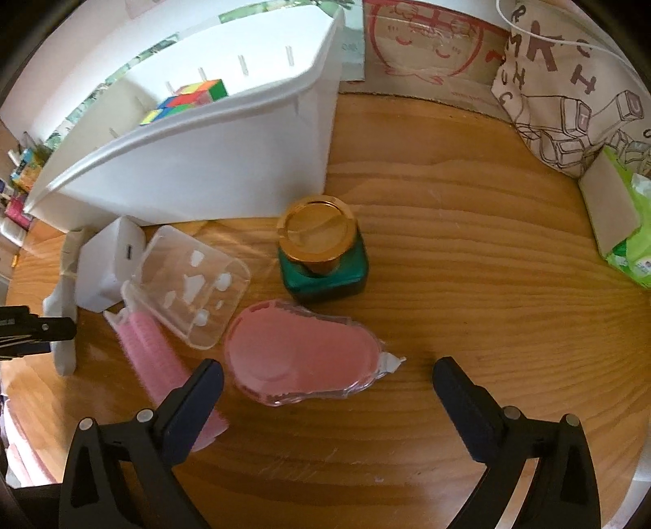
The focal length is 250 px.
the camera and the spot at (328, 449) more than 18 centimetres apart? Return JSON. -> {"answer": false}
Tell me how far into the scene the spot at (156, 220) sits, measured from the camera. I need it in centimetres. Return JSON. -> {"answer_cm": 14.4}
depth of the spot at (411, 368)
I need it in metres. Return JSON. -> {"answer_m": 0.115}
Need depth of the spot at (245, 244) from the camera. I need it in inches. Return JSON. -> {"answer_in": 5.6}
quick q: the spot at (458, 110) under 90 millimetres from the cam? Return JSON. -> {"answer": false}
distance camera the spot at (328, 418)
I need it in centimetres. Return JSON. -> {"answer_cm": 11.0}
